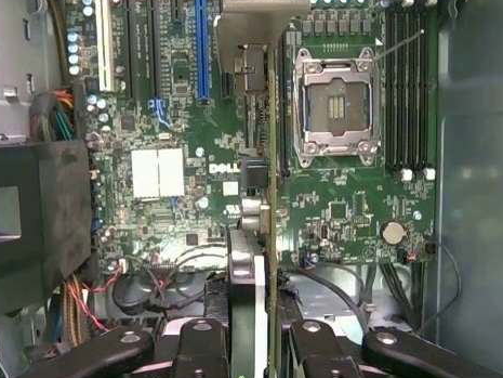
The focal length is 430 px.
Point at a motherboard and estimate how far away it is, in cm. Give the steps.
Pixel: (177, 135)
Endpoints: (84, 94), (435, 88)
Apparent size = sqrt((435 - 84)**2 + (94 - 88)**2) = 351 px
Actual size ~ 30.8 cm
Distance = focal length * actual size / apparent size = 430 * 30.8 / 351 = 37.7 cm
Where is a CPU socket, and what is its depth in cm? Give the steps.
Pixel: (335, 90)
Endpoints: (334, 59), (336, 155)
Apparent size = sqrt((336 - 334)**2 + (155 - 59)**2) = 96 px
Actual size ~ 8.4 cm
Distance = focal length * actual size / apparent size = 430 * 8.4 / 96 = 37.6 cm
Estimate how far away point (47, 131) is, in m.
0.301
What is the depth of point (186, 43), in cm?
36.6
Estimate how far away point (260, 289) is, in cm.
12.9
